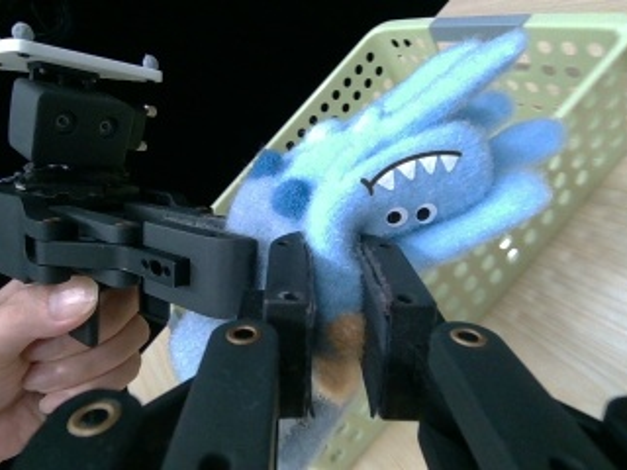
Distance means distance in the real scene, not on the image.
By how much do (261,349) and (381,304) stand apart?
2.3 centimetres

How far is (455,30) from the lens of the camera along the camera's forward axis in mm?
304

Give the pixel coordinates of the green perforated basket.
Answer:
(500, 243)

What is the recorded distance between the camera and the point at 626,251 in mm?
238

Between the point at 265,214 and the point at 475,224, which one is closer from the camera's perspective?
the point at 475,224

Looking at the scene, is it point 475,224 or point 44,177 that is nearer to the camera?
point 475,224

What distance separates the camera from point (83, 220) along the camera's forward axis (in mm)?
134

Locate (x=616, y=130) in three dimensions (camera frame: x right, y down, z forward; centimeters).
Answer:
(17.0, -5.9, 24.8)

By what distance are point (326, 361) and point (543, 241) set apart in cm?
22.0

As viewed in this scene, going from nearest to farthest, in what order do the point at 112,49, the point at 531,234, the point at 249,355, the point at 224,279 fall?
1. the point at 249,355
2. the point at 224,279
3. the point at 531,234
4. the point at 112,49

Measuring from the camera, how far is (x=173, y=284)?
12.0 cm

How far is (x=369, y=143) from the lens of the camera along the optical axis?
94 millimetres

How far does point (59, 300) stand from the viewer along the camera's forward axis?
139mm

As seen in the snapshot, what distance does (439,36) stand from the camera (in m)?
0.320

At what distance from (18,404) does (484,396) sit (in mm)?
206

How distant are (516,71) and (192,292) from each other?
0.889 ft

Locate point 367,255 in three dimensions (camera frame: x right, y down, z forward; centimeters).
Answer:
(1.1, 0.4, 8.6)

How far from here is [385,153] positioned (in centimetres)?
9.0
